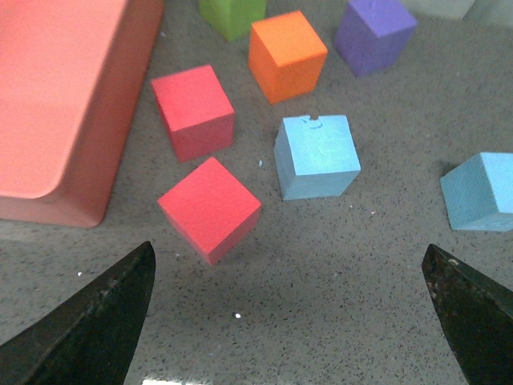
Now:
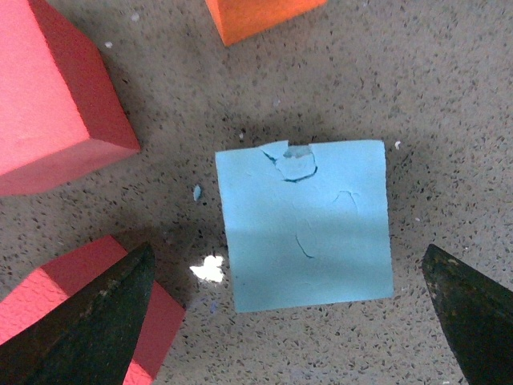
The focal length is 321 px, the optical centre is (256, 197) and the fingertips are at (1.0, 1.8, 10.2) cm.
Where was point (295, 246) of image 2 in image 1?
[317, 150]
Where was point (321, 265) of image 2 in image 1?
[328, 158]
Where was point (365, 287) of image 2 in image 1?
[347, 166]
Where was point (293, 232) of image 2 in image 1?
[315, 145]
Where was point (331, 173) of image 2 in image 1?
[327, 126]
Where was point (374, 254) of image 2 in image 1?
[349, 153]
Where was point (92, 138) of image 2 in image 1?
[234, 115]
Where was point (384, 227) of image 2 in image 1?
[351, 144]
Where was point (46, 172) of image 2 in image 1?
[203, 136]
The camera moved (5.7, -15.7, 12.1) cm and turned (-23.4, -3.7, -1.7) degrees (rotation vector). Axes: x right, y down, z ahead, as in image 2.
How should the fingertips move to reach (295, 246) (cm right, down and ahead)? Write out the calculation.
Same point in image 1: (317, 150)
Lens distortion: small
With the camera's turn undone = (317, 150) rotated by (23.4, 3.7, 1.7) degrees = (355, -1)
Parallax in y = -1 - 246 = -247 px
Pixels from centre = -1 - 197 = -198 px
Depth = (focal length · move down - pixels from centre · move ahead) / parallax = (321 · (-15.7) - (-198) · 12.1) / (-247) = (-5039.7 - (-2395.8)) / (-247) = -2643.9 / (-247) = 10.7 cm
Right of the camera = (x - centre x) · depth / focal length = (295 - 256) · 10.7 / 321 = 1.3 cm
Down from the camera = (y - centre y) · depth / focal length = (246 - 197) · 10.7 / 321 = 1.6 cm
From the fingertips = (right, down, depth) - fingertips = (1.3, 1.6, 10.7) - (1.0, 1.8, 10.2) = (0.3, -0.2, 0.5) cm
Between the fingers? maybe
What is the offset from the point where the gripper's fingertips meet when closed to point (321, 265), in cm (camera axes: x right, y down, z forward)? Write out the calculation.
Same point in image 1: (328, 158)
Lens distortion: small
With the camera's turn undone = (328, 158) rotated by (23.4, 3.7, 1.7) degrees = (367, 10)
Parallax in y = 10 - 265 = -255 px
Pixels from centre = 10 - 197 = -187 px
Depth = (focal length · move down - pixels from centre · move ahead) / parallax = (321 · (-15.7) - (-187) · 12.1) / (-255) = (-5039.7 - (-2262.7)) / (-255) = -2777 / (-255) = 10.9 cm
Right of the camera = (x - centre x) · depth / focal length = (321 - 256) · 10.9 / 321 = 2.2 cm
Down from the camera = (y - centre y) · depth / focal length = (265 - 197) · 10.9 / 321 = 2.3 cm
From the fingertips = (right, down, depth) - fingertips = (2.2, 2.3, 10.9) - (1.0, 1.8, 10.2) = (1.2, 0.5, 0.7) cm
Between the fingers? yes
